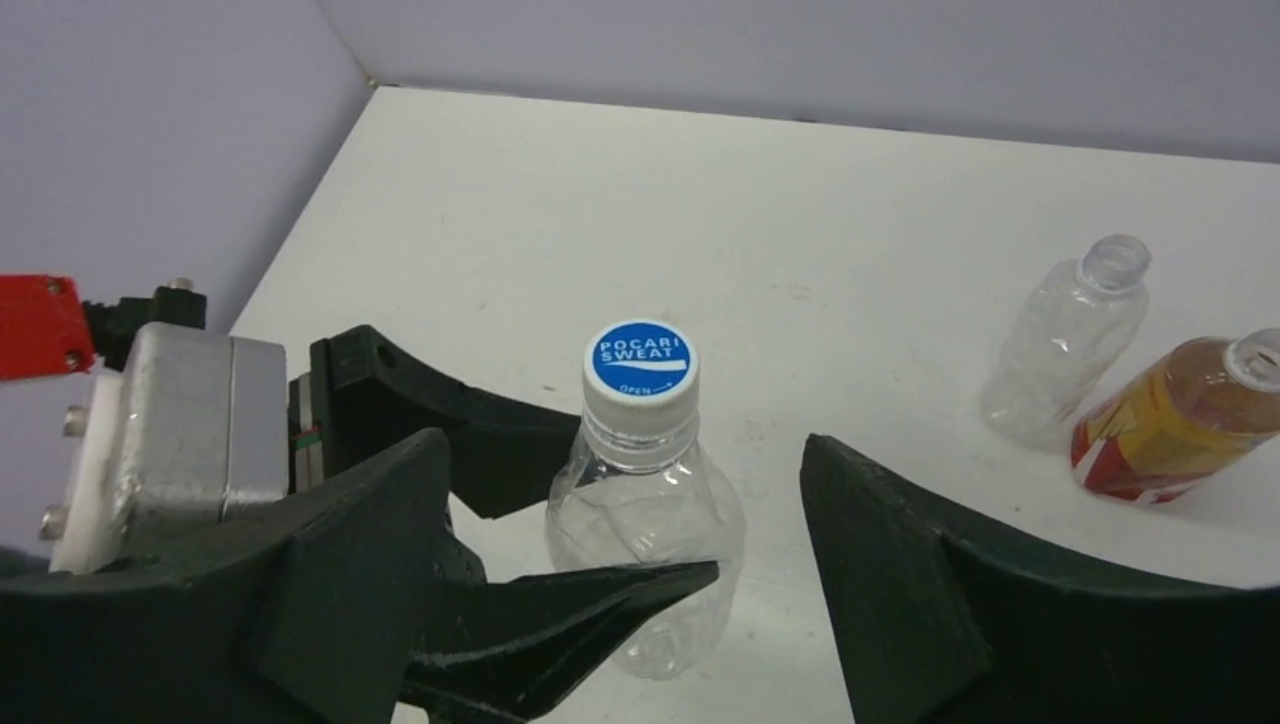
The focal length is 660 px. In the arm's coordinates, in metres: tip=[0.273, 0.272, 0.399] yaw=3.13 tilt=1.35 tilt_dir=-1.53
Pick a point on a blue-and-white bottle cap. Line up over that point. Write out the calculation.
Blue-and-white bottle cap: at (642, 355)
Where the gripper would land: (662, 499)
Offset right in the picture ≈ 0.004 m
Offset up in the picture ≈ 0.025 m
Picture right, in the arm's axes = (cos(yaw), sin(yaw)) = (cos(3.13), sin(3.13)) = (-1.000, 0.012)
Picture up, in the arm's axes = (-sin(yaw), cos(yaw)) = (-0.012, -1.000)
Move = offset right · picture right + offset up · picture up = 0.004 · (-1.000, 0.012) + 0.025 · (-0.012, -1.000) = (-0.004, -0.025) m
Goal = tip + move = (0.273, 0.272) + (-0.004, -0.025) = (0.269, 0.247) m
Distance to move = √((-0.004)² + (-0.025)²) = 0.025 m
Lined up before moving (within 0.02 m)? 0.025 ≥ 0.02, so no
